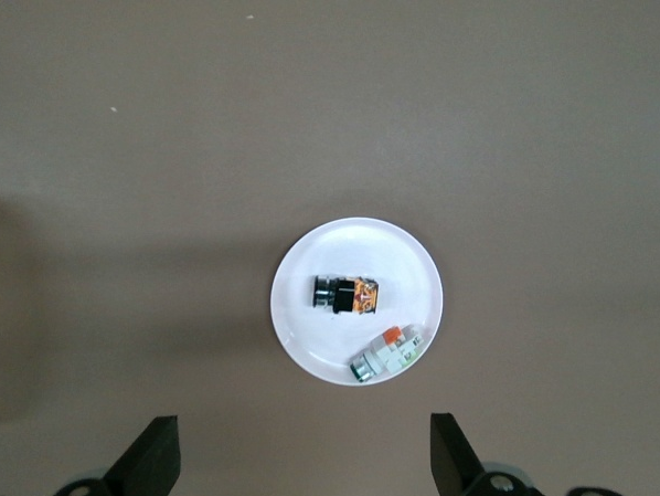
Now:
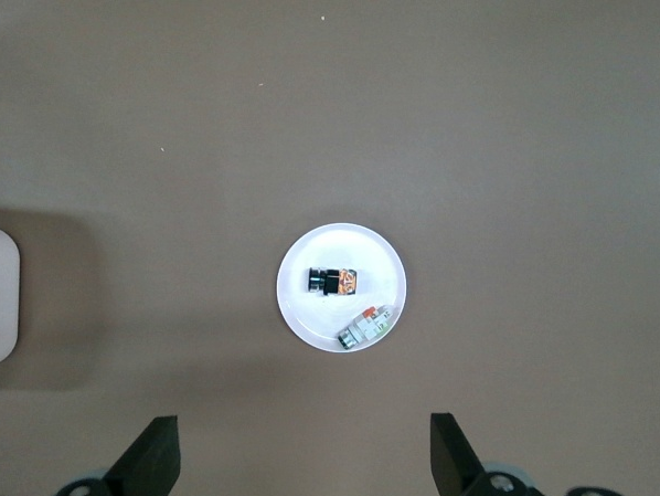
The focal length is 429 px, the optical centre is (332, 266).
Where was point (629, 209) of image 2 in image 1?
out of view
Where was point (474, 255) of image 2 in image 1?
[532, 262]
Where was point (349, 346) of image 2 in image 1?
[364, 378]
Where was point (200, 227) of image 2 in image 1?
[168, 217]
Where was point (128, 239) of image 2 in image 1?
[72, 232]
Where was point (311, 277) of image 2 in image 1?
[318, 290]
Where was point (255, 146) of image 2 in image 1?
[242, 107]
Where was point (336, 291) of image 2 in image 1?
[349, 308]
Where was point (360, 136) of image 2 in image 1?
[388, 95]
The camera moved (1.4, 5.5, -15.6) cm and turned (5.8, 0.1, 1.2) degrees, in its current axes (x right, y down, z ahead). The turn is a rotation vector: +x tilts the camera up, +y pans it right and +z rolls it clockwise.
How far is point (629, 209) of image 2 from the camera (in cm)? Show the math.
In image 1: out of view, so can't triangulate
Depth ≈ 63.2 cm
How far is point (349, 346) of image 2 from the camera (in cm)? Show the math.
In image 1: (364, 378)
Lens distortion: small
With the camera's turn undone = (364, 378) rotated by (-5.8, -0.1, -1.2) degrees = (367, 425)
Disparity in y = 425 - 346 = 79 px
Pixels from centre = 425 - 266 = 159 px
Depth = (focal length · move down - pixels from centre · move ahead) / disparity = (429 · 5.5 - 159 · (-15.6)) / 79 = (2359.5 - (-2480.4)) / 79 = 4839.9 / 79 = 61.3 cm
